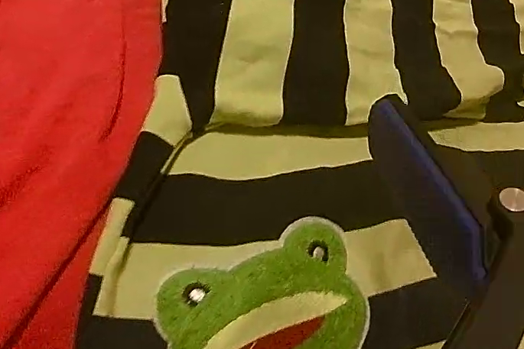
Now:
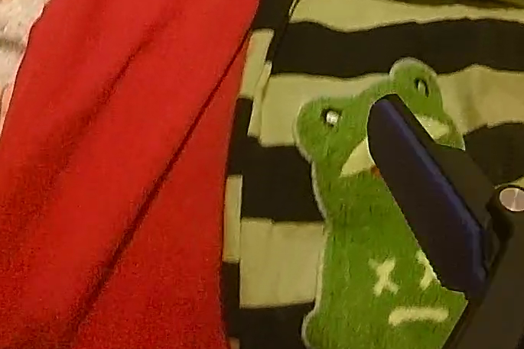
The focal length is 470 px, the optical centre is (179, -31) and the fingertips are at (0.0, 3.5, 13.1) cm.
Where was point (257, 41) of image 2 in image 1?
[116, 211]
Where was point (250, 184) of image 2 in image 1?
out of view
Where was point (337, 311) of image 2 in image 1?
out of view
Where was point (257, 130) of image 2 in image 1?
[107, 308]
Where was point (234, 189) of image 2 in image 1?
out of view
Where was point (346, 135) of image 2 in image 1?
[209, 318]
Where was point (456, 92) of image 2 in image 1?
[366, 250]
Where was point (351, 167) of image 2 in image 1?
out of view
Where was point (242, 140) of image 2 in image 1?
[89, 319]
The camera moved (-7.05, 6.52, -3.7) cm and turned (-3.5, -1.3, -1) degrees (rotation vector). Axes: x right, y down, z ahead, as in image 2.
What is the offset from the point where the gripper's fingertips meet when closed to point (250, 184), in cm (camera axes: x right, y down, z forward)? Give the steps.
Same point in image 1: out of view, so can't triangulate
Estimated depth ~ 20.5 cm
Right of the camera ~ 3.4 cm
Down from the camera ~ 10.2 cm
From the fingertips = (right, down, depth) - fingertips = (3.4, 10.2, 20.5) - (0.0, 3.5, 13.1) = (3.4, 6.7, 7.4) cm
Would closing now pinch that exact spot? no
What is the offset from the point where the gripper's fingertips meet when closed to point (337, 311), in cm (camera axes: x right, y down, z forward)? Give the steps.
Same point in image 1: out of view, so can't triangulate
Estimated depth ~ 16.5 cm
Right of the camera ~ 7.3 cm
Down from the camera ~ 15.8 cm
From the fingertips = (right, down, depth) - fingertips = (7.3, 15.8, 16.5) - (0.0, 3.5, 13.1) = (7.3, 12.3, 3.4) cm
Would closing now pinch that exact spot? no
